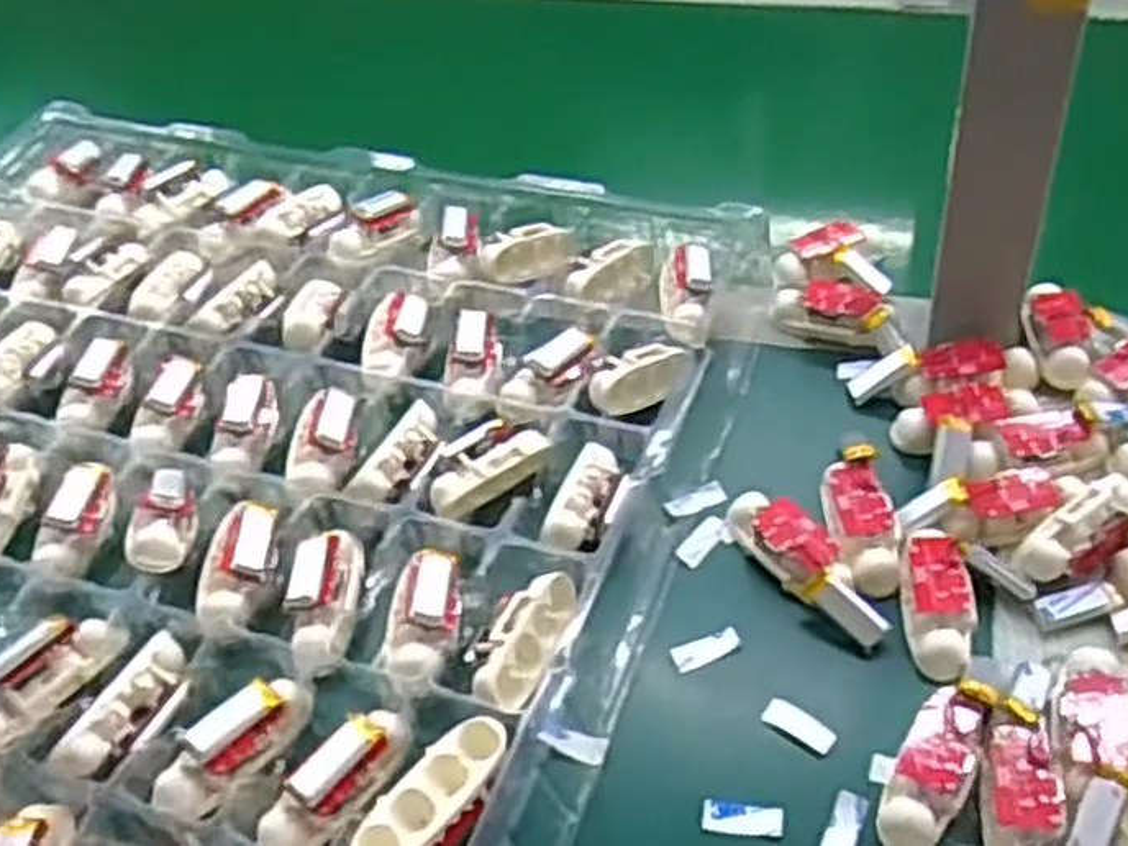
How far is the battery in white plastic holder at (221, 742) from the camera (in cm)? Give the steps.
Opposite edges: (159, 811), (295, 681)
True span ≈ 6.7 cm
Span in pixels = √((295 − 159)² + (811 − 681)²) = 188 px
Focal length ≈ 1130 px
Depth = focal length × true span ÷ span in pixels = 1130 × 6.7 ÷ 188 = 40.3 cm
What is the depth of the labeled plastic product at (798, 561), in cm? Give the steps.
Opposite edges: (738, 496), (884, 637)
True span ≈ 8.1 cm
Span in pixels = √((884 − 738)² + (637 − 496)²) = 203 px
Depth = focal length × true span ÷ span in pixels = 1130 × 8.1 ÷ 203 = 45.1 cm
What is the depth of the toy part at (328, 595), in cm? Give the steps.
Opposite edges: (333, 529), (307, 679)
True span ≈ 6.1 cm
Span in pixels = √((333 − 307)² + (679 − 529)²) = 152 px
Depth = focal length × true span ÷ span in pixels = 1130 × 6.1 ÷ 152 = 45.3 cm
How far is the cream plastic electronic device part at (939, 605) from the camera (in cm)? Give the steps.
Opposite edges: (937, 529), (937, 683)
True span ≈ 6.0 cm
Span in pixels = 683 − 529 = 154 px
Depth = focal length × true span ÷ span in pixels = 1130 × 6.0 ÷ 154 = 44.0 cm
